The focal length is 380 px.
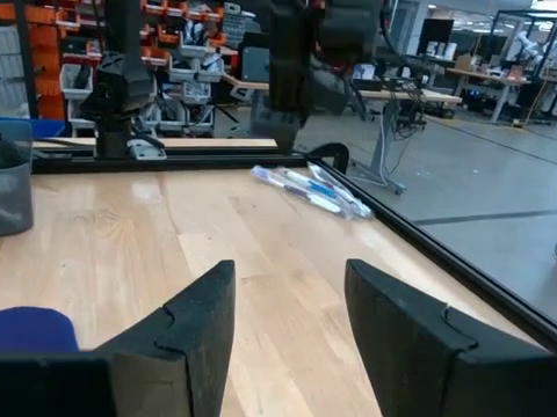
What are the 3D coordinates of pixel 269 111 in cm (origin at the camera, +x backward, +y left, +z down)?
(-47.0, 1.2, -12.1)

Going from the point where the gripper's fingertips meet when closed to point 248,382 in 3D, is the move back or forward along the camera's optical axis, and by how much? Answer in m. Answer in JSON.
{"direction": "forward", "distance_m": 0.169}

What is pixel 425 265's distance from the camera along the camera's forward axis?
0.469 m

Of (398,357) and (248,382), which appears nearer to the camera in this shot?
(398,357)

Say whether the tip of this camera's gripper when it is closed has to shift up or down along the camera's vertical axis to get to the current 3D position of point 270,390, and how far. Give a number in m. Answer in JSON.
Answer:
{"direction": "down", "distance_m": 0.116}

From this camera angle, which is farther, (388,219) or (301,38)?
(388,219)

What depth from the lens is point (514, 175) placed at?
3.730 m

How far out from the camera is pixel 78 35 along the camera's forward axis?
1916 millimetres

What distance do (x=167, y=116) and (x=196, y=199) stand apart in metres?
1.740

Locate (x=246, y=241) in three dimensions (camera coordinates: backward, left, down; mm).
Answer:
(-457, 40, 40)

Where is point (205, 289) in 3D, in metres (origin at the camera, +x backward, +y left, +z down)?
(-0.083, 0.016, 0.018)

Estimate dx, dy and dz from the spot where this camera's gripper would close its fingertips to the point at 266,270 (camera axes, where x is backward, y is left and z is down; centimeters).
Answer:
(-30.0, 1.7, 4.9)

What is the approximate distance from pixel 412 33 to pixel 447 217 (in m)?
3.124

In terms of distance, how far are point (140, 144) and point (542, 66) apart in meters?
5.738

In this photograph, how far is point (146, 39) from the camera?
6.194 feet

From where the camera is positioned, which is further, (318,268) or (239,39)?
(239,39)

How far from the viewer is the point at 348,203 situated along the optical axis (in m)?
0.575

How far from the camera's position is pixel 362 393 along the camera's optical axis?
0.287m

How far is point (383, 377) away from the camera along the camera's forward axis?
8.2cm

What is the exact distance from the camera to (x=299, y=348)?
0.319 meters

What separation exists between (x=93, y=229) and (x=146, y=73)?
0.266m

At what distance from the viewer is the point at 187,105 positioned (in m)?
2.109

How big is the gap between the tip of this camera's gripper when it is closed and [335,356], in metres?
0.235

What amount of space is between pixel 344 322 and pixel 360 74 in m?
2.508

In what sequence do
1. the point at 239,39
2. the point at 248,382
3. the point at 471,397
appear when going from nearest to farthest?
the point at 471,397
the point at 248,382
the point at 239,39

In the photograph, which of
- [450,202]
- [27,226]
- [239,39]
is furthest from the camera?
[450,202]

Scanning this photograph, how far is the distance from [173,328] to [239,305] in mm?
298
